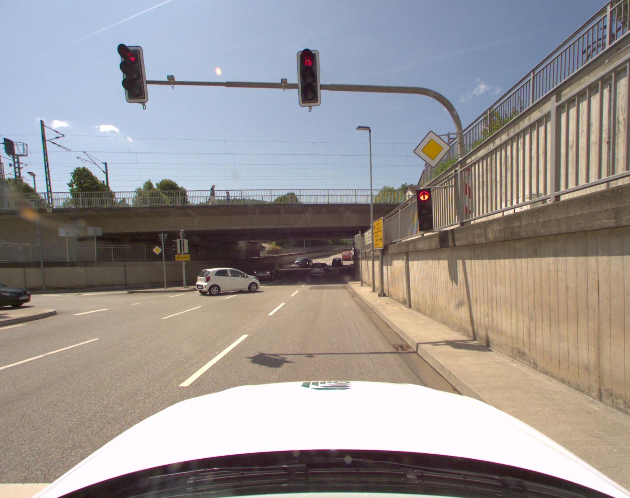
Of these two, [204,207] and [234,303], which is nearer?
[234,303]

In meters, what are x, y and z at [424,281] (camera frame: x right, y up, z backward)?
(2.97, -0.88, -7.98)

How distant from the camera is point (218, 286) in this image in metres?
16.6

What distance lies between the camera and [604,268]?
108 inches

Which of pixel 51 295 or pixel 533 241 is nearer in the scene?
pixel 533 241

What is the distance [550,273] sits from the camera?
3423 millimetres

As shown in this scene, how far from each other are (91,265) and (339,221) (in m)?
20.6

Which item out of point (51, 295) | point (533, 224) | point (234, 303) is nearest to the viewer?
point (533, 224)

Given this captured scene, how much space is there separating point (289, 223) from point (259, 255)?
64.3 ft

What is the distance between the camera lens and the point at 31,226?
24906 millimetres

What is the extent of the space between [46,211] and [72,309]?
50.1 feet

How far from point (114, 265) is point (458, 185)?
1045 inches

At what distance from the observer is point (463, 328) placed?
576 centimetres

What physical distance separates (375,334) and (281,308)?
17.2ft

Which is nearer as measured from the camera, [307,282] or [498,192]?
[498,192]

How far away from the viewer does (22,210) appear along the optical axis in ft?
75.2

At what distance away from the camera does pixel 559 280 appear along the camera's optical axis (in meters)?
3.28

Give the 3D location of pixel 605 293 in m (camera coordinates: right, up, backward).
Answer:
(2.73, -0.41, -2.73)

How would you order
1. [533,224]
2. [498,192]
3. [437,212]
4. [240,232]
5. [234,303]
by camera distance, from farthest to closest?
[240,232]
[234,303]
[437,212]
[498,192]
[533,224]

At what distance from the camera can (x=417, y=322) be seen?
283 inches

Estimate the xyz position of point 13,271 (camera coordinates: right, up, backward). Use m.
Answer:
(-21.24, -1.62, -21.65)

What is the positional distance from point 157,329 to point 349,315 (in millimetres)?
5412

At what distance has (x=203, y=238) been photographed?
37081 millimetres
